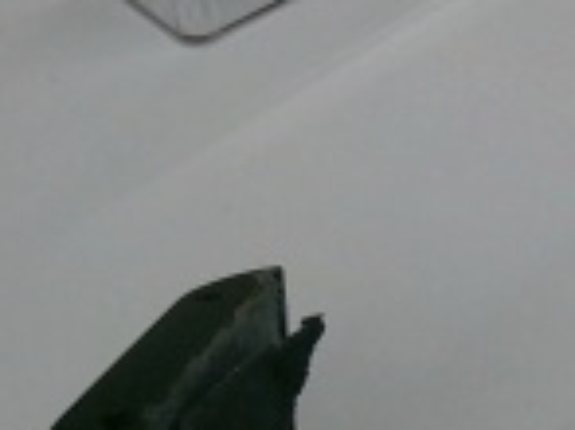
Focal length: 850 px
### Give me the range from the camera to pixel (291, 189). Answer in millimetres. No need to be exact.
240 millimeters

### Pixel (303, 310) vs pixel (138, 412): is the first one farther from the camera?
Yes

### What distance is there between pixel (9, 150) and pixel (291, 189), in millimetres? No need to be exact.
78 millimeters

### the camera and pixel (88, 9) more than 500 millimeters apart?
No

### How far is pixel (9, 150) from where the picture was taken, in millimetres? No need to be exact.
260 millimeters

